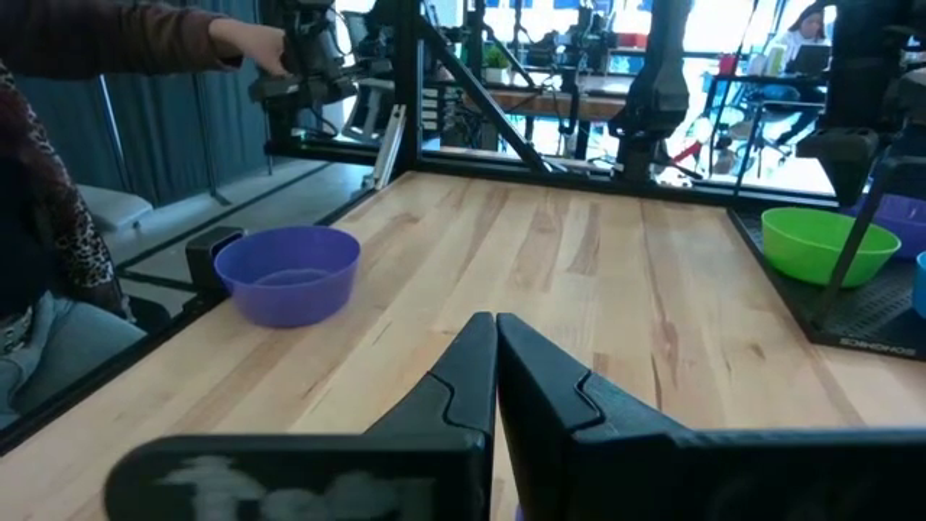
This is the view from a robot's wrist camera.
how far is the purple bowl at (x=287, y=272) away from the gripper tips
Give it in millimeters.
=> 386 millimetres in a straight line.
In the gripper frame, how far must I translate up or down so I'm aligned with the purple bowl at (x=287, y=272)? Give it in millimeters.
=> The gripper should go 116 millimetres down.
